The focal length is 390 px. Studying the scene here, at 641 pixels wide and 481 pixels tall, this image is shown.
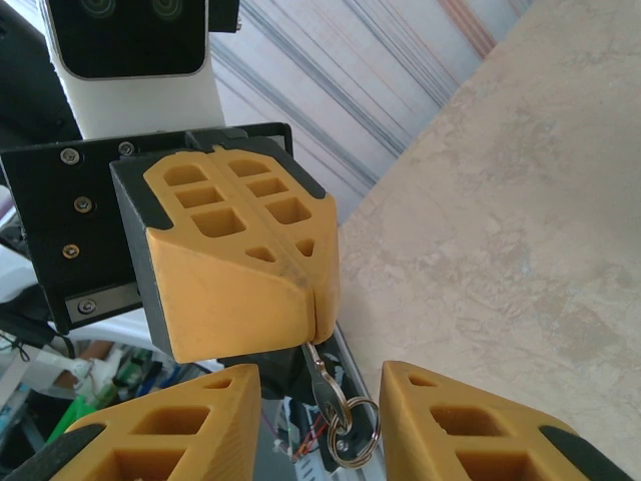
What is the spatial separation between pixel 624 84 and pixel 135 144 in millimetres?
475

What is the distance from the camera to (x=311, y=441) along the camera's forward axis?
1.465 ft

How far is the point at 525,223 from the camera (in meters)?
0.40

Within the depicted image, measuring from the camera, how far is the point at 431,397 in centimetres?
7.4

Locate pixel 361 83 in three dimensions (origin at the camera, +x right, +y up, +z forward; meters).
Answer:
(0.065, 0.260, 0.653)

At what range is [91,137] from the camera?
0.11 meters

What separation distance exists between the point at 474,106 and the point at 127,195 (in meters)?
0.58

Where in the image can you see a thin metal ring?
(353,429)

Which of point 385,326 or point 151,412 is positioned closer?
point 151,412

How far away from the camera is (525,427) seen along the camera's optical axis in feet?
0.21

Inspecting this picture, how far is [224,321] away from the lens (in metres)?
0.08

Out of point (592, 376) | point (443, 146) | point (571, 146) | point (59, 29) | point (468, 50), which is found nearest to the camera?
point (59, 29)

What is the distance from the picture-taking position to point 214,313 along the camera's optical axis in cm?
8.2

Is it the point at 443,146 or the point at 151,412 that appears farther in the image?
the point at 443,146

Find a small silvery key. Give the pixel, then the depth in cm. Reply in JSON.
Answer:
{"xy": [318, 373], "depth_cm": 8.5}

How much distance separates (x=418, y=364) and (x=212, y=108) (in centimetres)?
36.4

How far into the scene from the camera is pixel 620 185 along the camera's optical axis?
1.127ft

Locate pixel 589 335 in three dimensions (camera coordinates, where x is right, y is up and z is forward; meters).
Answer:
(0.209, -0.075, 0.303)

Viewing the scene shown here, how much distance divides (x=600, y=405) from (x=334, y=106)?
54.4cm
